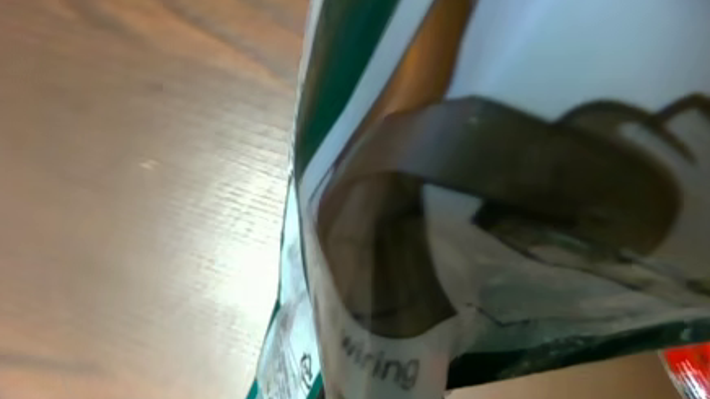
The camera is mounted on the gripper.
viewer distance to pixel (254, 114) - 0.229 metres.
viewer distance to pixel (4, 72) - 0.244 metres.
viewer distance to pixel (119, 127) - 0.242 metres.
